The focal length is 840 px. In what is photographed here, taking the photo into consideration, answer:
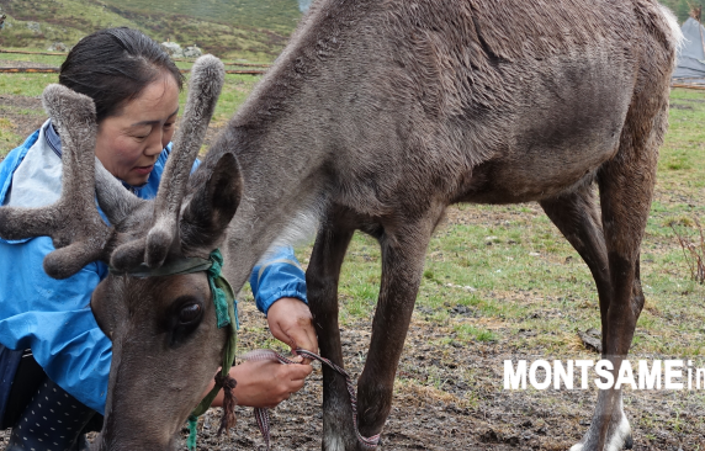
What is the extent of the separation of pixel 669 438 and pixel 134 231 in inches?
143

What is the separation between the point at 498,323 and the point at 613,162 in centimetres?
237

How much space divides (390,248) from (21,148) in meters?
1.67

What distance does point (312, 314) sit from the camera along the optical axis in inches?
170

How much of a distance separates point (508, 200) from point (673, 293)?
14.1ft

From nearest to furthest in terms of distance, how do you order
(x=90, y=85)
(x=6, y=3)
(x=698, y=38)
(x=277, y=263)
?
(x=90, y=85) → (x=277, y=263) → (x=698, y=38) → (x=6, y=3)

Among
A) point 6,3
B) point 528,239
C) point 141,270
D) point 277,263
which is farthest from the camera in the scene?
point 6,3

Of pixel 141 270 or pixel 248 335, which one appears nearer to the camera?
pixel 141 270

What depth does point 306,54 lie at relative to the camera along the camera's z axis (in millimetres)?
3675

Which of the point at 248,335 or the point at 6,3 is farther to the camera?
the point at 6,3

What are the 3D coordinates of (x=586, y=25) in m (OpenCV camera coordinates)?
(1.26, -1.08, 4.47)

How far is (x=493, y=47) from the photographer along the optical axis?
13.3ft

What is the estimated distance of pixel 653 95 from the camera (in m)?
4.94

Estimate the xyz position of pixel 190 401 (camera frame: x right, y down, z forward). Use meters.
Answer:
(-0.60, 0.65, 3.12)

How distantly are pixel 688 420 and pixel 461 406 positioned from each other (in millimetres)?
1450

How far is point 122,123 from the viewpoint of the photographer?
11.5 ft

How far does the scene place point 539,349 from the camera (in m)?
6.29

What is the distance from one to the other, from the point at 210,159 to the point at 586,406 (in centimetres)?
335

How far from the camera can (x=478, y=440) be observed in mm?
4870

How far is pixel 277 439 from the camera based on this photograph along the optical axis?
4.73 m

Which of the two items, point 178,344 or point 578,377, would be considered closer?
point 178,344

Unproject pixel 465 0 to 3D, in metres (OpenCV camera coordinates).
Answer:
(0.55, -1.09, 4.03)

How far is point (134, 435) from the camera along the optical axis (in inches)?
115
